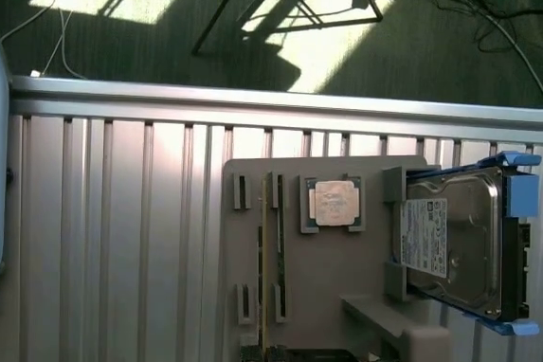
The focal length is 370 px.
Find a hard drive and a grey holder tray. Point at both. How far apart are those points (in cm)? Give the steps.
Hard drive: at (461, 241), depth ≈ 26.6 cm
Grey holder tray: at (333, 290), depth ≈ 38.1 cm
Offset across the image ≈ 8.4 cm
Depth offset = 38.1 - 26.6 = 11.5 cm
Straight-line distance = √(offset across the image² + depth offset²) = √(8.4² + 11.5²) = 14.2 cm
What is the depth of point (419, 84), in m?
1.230
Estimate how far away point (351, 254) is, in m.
0.380
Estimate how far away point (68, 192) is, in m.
0.371
